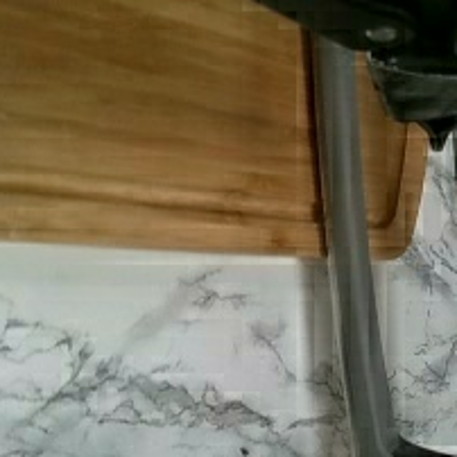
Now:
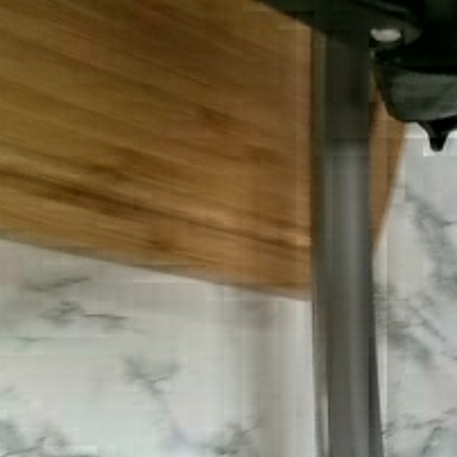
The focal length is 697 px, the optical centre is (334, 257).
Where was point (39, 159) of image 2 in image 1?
[193, 192]
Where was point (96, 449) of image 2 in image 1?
[239, 395]
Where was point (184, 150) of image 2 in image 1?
[286, 164]
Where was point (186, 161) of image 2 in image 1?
[288, 173]
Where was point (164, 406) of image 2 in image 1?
[279, 356]
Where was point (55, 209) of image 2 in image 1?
[208, 229]
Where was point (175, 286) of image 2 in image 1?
[276, 265]
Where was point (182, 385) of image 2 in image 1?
[288, 340]
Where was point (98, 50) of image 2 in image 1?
[221, 94]
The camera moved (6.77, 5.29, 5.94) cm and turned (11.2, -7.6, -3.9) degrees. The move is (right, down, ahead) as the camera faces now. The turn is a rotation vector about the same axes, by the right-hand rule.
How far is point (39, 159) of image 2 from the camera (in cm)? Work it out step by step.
Match in image 1: (193, 192)
Lens distortion: small
Corrected for the turn = (193, 192) rotated by (-11.2, 7.6, 3.9) degrees = (288, 323)
Disparity in x = 288 - 39 = 249 px
Pixels from centre = 288 - 334 = -46 px
Depth = (focal length * move right - pixels from centre * move ahead) / disparity = (697 * 6.77 - (-46) * 5.94) / 249 = (4718.69 - (-273.24)) / 249 = 4991.93 / 249 = 20.0 cm
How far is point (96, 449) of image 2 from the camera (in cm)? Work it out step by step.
Match in image 1: (239, 395)
Lens distortion: small
Corrected for the turn = (239, 395) rotated by (-11.2, 7.6, 3.9) degrees = (315, 538)
Disparity in x = 315 - 96 = 219 px
Pixels from centre = 315 - 334 = -19 px
Depth = (focal length * move right - pixels from centre * move ahead) / disparity = (697 * 6.77 - (-19) * 5.94) / 219 = (4718.69 - (-112.86)) / 219 = 4831.55 / 219 = 22.1 cm
